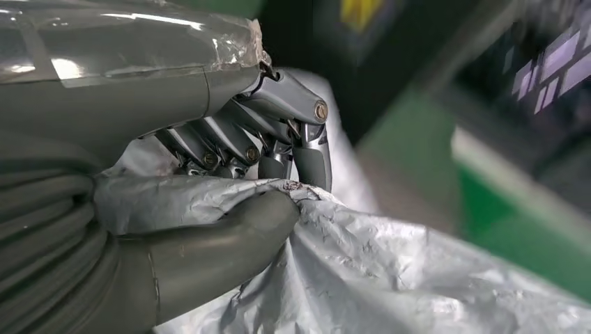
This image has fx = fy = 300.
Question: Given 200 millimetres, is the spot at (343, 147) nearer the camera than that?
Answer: No.

